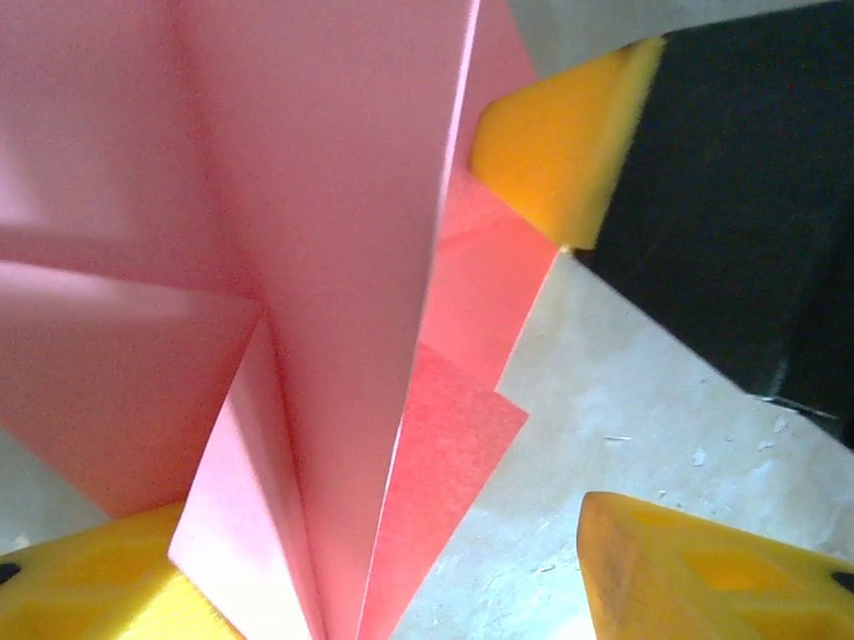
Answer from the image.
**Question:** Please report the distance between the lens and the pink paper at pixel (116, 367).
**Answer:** About 9.1 cm.

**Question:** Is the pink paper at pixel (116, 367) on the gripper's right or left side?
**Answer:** Left, judging by the image.

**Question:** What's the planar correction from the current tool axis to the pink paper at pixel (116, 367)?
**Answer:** The gripper should go 5.4 cm to the left and 2.5 cm up.

